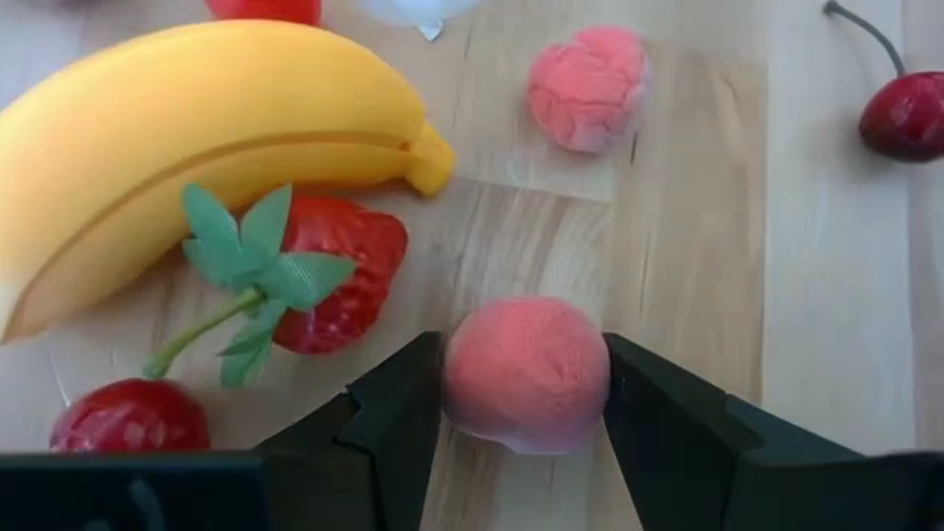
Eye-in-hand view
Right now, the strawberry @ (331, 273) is 50 millimeters from the gripper tips.
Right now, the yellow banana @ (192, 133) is 78 millimeters from the gripper tips.
